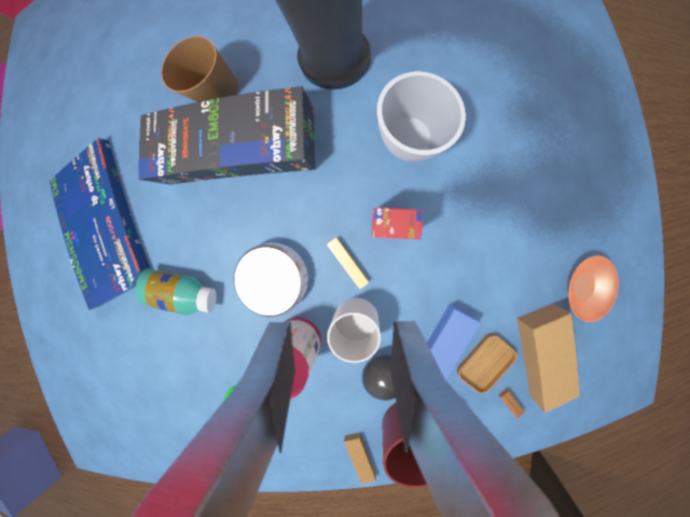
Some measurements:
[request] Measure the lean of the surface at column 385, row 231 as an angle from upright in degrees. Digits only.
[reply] 89
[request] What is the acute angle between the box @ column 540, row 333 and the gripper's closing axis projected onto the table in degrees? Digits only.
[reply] 72
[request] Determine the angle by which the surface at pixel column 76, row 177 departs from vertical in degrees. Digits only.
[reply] 90
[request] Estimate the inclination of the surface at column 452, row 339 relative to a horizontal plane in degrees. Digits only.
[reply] 0
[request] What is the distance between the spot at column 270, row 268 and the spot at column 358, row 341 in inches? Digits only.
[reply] 5
